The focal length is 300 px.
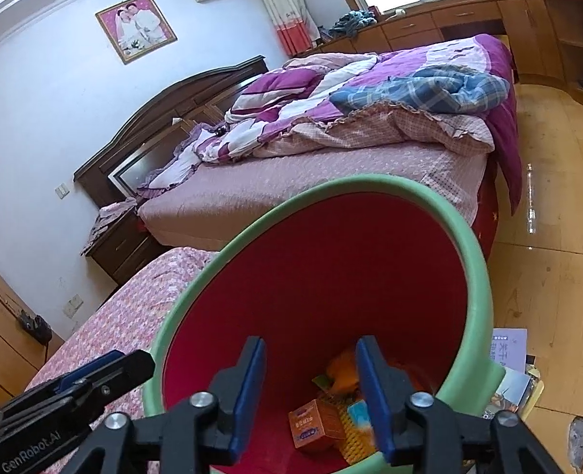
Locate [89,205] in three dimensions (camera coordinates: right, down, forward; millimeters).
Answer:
(-1481, -270, 1817)

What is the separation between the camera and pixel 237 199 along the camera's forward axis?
88.1cm

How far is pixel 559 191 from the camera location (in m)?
0.784

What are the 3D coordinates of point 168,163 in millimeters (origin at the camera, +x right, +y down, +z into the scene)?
(-894, -546, 2000)

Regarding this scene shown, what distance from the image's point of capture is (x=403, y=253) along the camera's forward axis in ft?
0.758

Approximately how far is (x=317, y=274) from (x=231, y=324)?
3.90 inches

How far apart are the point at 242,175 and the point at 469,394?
3.185 feet

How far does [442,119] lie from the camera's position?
17.80 inches

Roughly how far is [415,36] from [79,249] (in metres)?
3.247

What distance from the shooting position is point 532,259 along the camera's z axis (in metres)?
0.671

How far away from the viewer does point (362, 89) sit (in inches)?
25.23

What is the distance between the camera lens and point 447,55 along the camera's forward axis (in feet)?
3.333

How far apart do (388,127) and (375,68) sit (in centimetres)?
113.3

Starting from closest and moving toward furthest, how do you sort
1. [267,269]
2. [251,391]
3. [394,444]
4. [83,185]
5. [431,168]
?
[394,444], [251,391], [267,269], [431,168], [83,185]

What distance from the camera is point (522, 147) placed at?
1.085 metres

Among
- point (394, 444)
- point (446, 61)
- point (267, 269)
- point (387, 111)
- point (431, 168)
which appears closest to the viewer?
point (394, 444)

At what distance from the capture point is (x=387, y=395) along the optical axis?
0.250 ft

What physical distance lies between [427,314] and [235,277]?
0.597ft

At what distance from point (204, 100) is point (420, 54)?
179.8cm

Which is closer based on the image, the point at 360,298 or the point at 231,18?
the point at 360,298

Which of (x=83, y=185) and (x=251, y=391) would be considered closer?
(x=251, y=391)

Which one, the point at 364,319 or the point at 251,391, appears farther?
the point at 364,319

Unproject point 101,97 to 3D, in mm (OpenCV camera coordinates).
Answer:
(-1477, -1123, 1787)
